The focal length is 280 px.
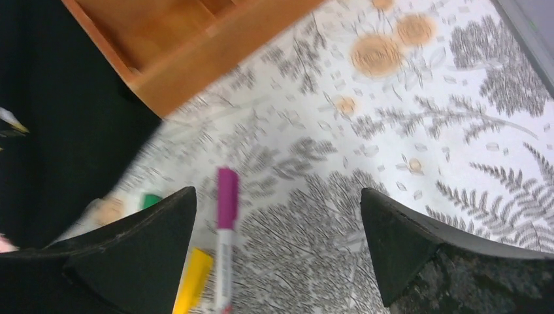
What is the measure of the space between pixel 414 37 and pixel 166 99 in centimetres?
20.2

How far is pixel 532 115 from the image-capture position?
0.686 ft

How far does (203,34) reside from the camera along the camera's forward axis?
18.0 cm

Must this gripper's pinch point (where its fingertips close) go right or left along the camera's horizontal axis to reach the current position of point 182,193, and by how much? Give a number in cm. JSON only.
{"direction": "left", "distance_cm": 4.4}

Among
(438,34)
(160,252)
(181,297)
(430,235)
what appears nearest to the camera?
(430,235)

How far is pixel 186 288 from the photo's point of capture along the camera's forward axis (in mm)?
176

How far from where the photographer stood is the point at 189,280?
0.581 feet

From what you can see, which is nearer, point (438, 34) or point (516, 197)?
point (516, 197)

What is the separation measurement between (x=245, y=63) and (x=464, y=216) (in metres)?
0.196

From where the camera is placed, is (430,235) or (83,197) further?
(83,197)

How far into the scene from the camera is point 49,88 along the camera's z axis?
0.617 ft

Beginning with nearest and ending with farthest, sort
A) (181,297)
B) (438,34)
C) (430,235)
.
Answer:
(430,235) → (181,297) → (438,34)

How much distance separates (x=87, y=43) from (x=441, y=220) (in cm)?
28.3

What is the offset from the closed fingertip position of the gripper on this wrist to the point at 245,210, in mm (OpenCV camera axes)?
(-23, 18, 48)

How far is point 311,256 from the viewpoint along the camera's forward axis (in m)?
0.188

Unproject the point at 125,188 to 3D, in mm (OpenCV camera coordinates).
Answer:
(-112, 20, 204)

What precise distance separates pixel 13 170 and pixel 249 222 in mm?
148

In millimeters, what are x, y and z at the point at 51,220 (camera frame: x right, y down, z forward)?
(-142, 37, 175)

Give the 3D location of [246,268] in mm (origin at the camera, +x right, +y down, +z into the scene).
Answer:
(-22, 71, 187)

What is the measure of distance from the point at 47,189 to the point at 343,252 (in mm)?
192

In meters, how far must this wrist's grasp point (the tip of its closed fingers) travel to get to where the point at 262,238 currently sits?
0.056

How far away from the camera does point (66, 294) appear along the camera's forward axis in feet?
0.197

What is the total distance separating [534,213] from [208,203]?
0.733ft

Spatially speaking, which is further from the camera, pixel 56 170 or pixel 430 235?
pixel 56 170

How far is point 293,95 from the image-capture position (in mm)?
220

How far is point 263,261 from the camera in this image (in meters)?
0.188

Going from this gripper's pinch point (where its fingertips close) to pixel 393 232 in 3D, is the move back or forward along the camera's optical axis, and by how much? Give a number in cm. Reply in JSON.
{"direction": "back", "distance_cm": 4.3}
